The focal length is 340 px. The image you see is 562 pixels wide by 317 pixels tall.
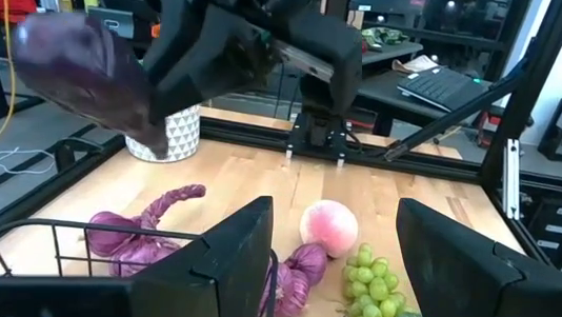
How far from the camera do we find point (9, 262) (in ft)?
1.384

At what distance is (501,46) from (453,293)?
3.862 m

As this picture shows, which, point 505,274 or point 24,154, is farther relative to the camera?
point 24,154

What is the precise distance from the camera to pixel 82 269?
42.5 cm

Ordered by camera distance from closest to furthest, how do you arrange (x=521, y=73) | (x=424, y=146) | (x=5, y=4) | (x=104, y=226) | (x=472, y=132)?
1. (x=104, y=226)
2. (x=521, y=73)
3. (x=424, y=146)
4. (x=5, y=4)
5. (x=472, y=132)

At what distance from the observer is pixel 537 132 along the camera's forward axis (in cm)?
306.7

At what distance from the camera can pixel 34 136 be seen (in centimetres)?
259.4

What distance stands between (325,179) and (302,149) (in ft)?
0.319

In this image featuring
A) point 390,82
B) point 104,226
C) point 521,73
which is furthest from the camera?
point 390,82

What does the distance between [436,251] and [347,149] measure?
2.180 feet

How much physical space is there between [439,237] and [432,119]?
906 mm

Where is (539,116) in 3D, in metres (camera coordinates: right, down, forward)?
(2.444, -0.399, 3.018)

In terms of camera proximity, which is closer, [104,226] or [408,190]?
[104,226]

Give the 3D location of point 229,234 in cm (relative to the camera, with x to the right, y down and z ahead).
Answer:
(-1.1, 1.7, 7.8)

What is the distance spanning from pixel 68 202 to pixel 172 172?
6.46 inches

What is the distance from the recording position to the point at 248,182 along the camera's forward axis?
2.067 ft

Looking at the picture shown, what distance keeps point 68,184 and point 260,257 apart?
58.0 cm

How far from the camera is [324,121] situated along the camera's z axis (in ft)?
2.353

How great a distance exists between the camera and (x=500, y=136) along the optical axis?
2.067 feet

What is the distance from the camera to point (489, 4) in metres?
3.037

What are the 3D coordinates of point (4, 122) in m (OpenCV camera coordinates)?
(-2.100, -0.274, 2.734)

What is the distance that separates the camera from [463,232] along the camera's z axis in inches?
3.07

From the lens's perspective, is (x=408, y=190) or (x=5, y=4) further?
(x=5, y=4)
